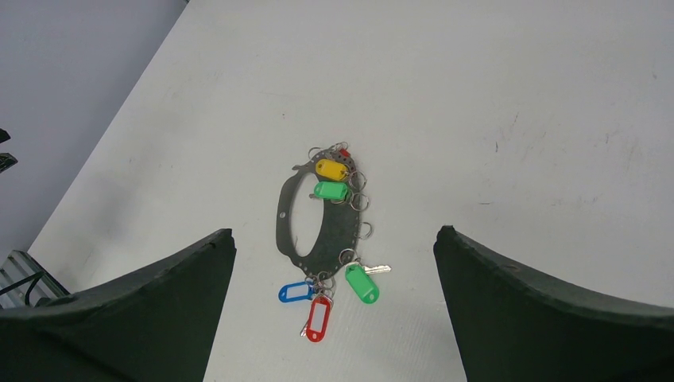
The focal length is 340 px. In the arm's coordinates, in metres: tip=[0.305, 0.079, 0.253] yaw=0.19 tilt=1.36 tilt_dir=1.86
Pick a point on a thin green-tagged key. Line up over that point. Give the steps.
Thin green-tagged key: pixel (361, 282)
Spot straight below the gripper: (435, 307)
Offset right in the picture ≈ -0.076 m
Offset up in the picture ≈ 0.029 m
Picture right, in the arm's axes = (cos(yaw), sin(yaw)) = (cos(0.19), sin(0.19)) = (0.982, 0.189)
Picture up, in the arm's axes = (-sin(yaw), cos(yaw)) = (-0.189, 0.982)
Move = offset right · picture right + offset up · picture up = -0.076 · (0.982, 0.189) + 0.029 · (-0.189, 0.982) = (-0.080, 0.014) m
Target = tip + move = (0.305, 0.079) + (-0.080, 0.014) = (0.225, 0.093) m
Length of the move = √((-0.080)² + 0.014²) = 0.081 m
Lined up before moving (within 0.02 m)? 0.081 ≥ 0.02, so no
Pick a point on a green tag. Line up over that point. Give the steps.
Green tag: pixel (328, 190)
Spot straight below the gripper: (435, 307)
Offset right in the picture ≈ -0.114 m
Offset up in the picture ≈ 0.147 m
Picture right, in the arm's axes = (cos(yaw), sin(yaw)) = (cos(0.19), sin(0.19)) = (0.982, 0.189)
Picture up, in the arm's axes = (-sin(yaw), cos(yaw)) = (-0.189, 0.982)
Move = offset right · picture right + offset up · picture up = -0.114 · (0.982, 0.189) + 0.147 · (-0.189, 0.982) = (-0.140, 0.123) m
Target = tip + move = (0.305, 0.079) + (-0.140, 0.123) = (0.165, 0.202) m
Length of the move = √((-0.140)² + 0.123²) = 0.186 m
Lined up before moving (within 0.02 m)? 0.186 ≥ 0.02, so no
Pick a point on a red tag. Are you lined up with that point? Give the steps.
Red tag: pixel (316, 324)
Spot straight below the gripper: (435, 307)
Offset right in the picture ≈ -0.134 m
Offset up in the picture ≈ -0.012 m
Picture right, in the arm's axes = (cos(yaw), sin(yaw)) = (cos(0.19), sin(0.19)) = (0.982, 0.189)
Picture up, in the arm's axes = (-sin(yaw), cos(yaw)) = (-0.189, 0.982)
Move = offset right · picture right + offset up · picture up = -0.134 · (0.982, 0.189) + (-0.012) · (-0.189, 0.982) = (-0.129, -0.037) m
Target = tip + move = (0.305, 0.079) + (-0.129, -0.037) = (0.176, 0.042) m
Length of the move = √((-0.129)² + (-0.037)²) = 0.134 m
Lined up (within 0.02 m)? 0.134 ≥ 0.02, so no
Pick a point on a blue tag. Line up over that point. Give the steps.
Blue tag: pixel (298, 290)
Spot straight below the gripper: (435, 307)
Offset right in the picture ≈ -0.160 m
Offset up in the picture ≈ 0.028 m
Picture right, in the arm's axes = (cos(yaw), sin(yaw)) = (cos(0.19), sin(0.19)) = (0.982, 0.189)
Picture up, in the arm's axes = (-sin(yaw), cos(yaw)) = (-0.189, 0.982)
Move = offset right · picture right + offset up · picture up = -0.160 · (0.982, 0.189) + 0.028 · (-0.189, 0.982) = (-0.162, -0.003) m
Target = tip + move = (0.305, 0.079) + (-0.162, -0.003) = (0.143, 0.076) m
Length of the move = √((-0.162)² + (-0.003)²) = 0.162 m
Lined up before moving (within 0.02 m)? 0.162 ≥ 0.02, so no
